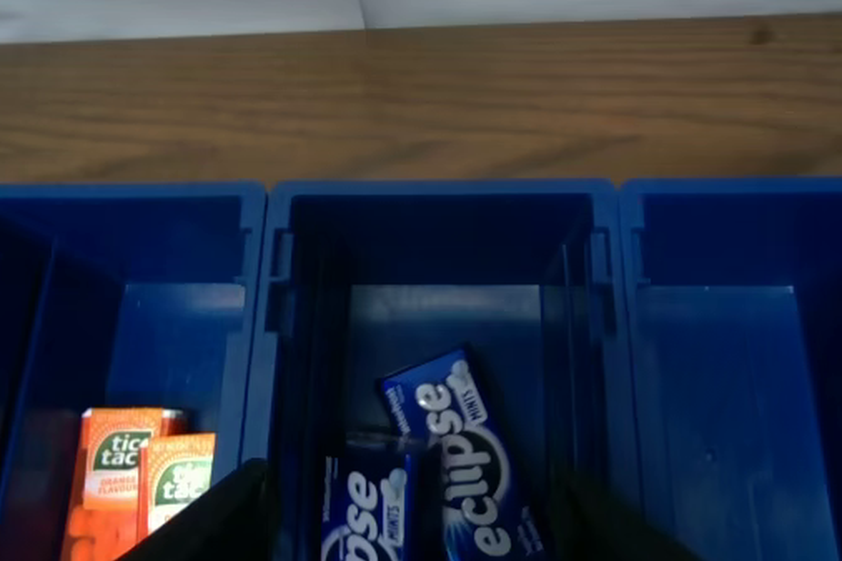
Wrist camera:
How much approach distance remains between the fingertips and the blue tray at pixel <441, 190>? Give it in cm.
8.3
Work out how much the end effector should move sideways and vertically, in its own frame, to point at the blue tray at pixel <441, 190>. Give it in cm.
0.4 to the right; 2.5 up
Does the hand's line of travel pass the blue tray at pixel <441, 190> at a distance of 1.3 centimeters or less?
No
